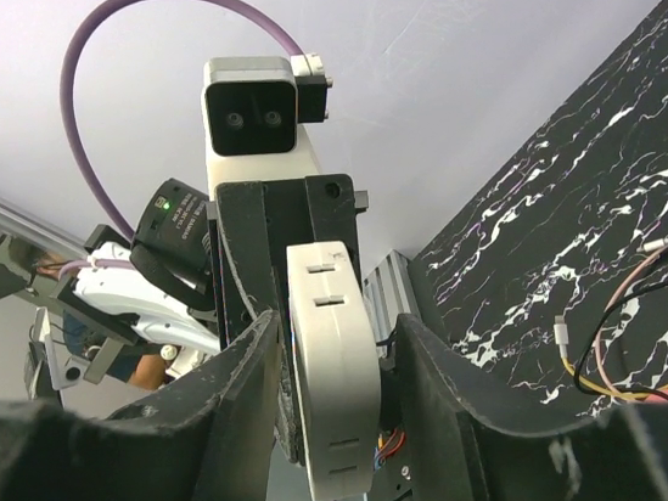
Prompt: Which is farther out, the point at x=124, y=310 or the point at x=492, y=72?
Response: The point at x=492, y=72.

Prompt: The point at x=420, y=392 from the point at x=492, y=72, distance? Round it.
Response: 26 inches.

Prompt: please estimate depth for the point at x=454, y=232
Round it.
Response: 26 inches.

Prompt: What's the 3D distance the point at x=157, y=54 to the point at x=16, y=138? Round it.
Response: 10 inches.

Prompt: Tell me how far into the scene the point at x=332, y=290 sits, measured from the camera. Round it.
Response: 5 inches.

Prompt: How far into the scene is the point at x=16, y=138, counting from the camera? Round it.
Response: 27 inches.

